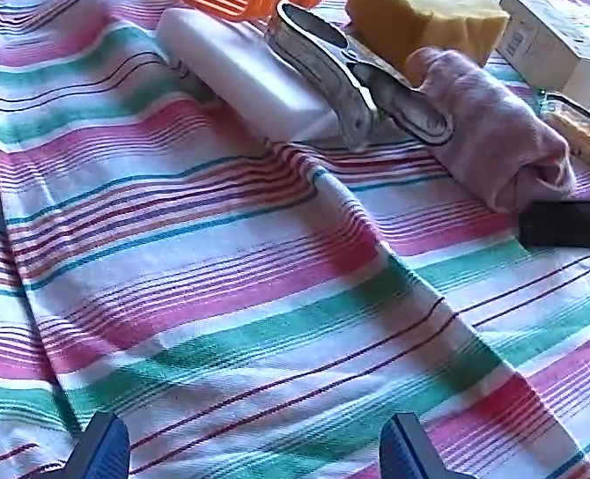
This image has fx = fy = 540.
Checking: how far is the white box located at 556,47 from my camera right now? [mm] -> 345 mm.
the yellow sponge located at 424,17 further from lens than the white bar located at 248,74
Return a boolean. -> True
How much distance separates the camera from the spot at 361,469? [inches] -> 6.2 in.
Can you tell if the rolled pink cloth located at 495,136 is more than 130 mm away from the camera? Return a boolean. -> True
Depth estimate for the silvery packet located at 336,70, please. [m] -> 0.234 m.
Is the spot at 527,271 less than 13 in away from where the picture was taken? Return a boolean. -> True
